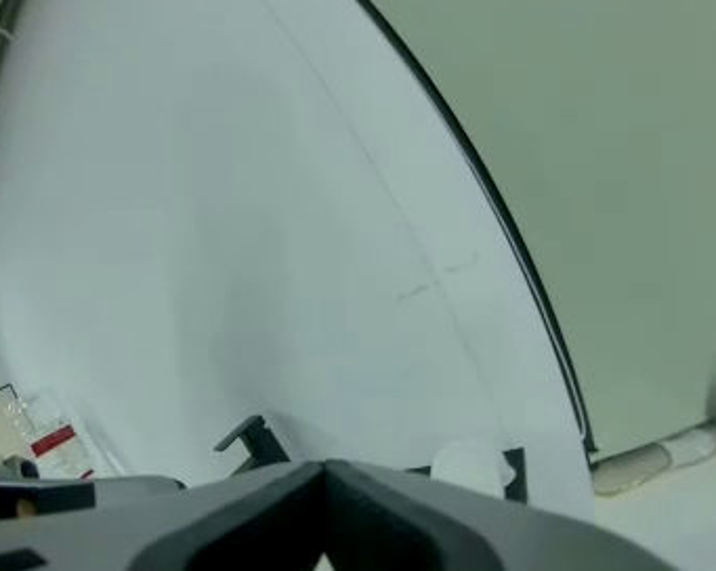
how far away is the point at [567, 225] from the camera in this shot
(in inches)

About 17.8 in.

Who's farther from the camera here, the point at [393, 118] or the point at [496, 38]?

The point at [496, 38].

Depth of the point at [108, 334] from the viewer, in inches?

About 27.6 in.

How far off is the point at [414, 192] from whoever took this picture, in inches?

About 14.4 in.

